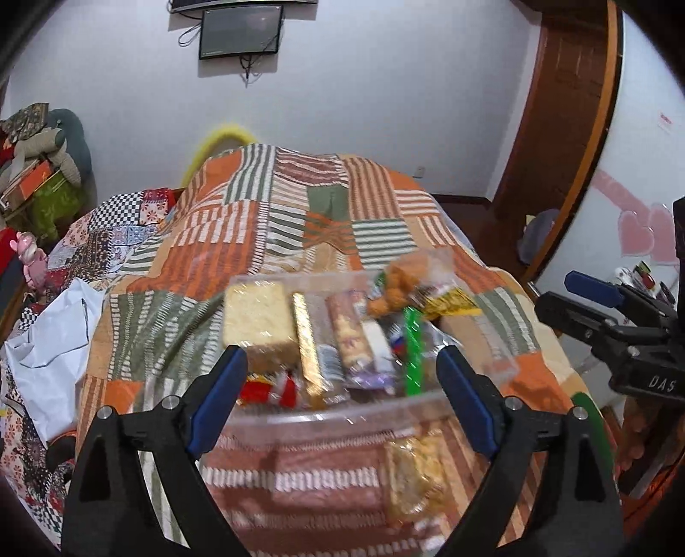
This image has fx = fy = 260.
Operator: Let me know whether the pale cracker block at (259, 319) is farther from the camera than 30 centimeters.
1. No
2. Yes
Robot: 1
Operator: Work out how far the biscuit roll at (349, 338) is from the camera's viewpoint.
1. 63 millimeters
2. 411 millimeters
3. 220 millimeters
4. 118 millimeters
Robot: 3
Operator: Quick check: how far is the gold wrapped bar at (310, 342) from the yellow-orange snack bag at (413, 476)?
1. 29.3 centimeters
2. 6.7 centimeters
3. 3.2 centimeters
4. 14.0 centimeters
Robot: 4
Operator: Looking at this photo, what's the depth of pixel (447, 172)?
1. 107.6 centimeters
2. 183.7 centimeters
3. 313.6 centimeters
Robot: 2
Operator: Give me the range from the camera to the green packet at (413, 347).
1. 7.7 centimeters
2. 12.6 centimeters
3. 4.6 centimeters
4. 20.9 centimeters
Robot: 4
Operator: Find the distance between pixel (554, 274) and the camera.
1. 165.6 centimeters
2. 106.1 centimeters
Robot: 2
